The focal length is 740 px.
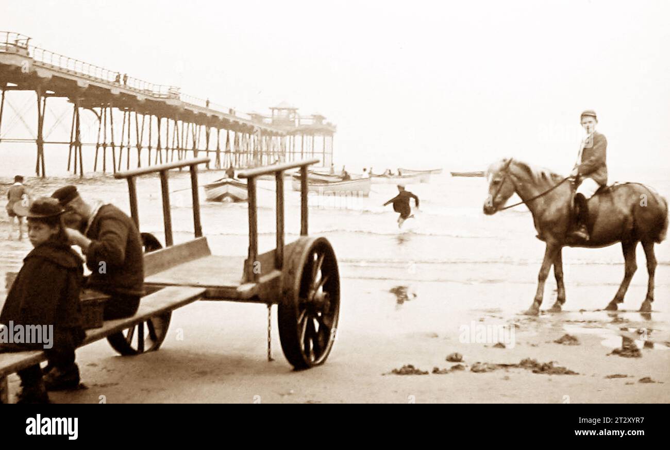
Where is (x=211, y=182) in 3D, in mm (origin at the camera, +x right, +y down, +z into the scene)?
(-4919, -1708, 29406)

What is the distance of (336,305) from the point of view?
500cm

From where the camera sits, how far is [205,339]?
5586 millimetres

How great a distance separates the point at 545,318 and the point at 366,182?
21310 mm

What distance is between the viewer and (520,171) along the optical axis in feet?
23.1

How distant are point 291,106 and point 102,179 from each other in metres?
5.35

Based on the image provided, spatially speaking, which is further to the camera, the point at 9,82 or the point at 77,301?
the point at 9,82

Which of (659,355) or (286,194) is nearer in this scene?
(659,355)

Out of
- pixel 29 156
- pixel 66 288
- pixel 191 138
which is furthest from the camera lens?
pixel 191 138

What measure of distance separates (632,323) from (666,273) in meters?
4.01

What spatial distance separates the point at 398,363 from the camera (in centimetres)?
492

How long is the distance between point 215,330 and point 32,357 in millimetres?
2821

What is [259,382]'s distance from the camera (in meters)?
4.32

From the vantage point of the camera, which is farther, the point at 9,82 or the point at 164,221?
the point at 9,82

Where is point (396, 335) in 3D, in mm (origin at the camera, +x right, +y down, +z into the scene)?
(490, 879, 5895)

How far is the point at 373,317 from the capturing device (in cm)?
668

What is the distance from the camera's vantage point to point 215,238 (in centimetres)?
1477

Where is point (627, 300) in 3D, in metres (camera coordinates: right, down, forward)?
(3.07, 0.80, 7.77)

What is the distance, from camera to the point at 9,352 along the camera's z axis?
3258 mm

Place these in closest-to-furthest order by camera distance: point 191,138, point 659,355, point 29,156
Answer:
1. point 659,355
2. point 29,156
3. point 191,138

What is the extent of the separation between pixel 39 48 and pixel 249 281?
6763 mm

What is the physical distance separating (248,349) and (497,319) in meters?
2.50

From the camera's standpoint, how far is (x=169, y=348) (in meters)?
5.26
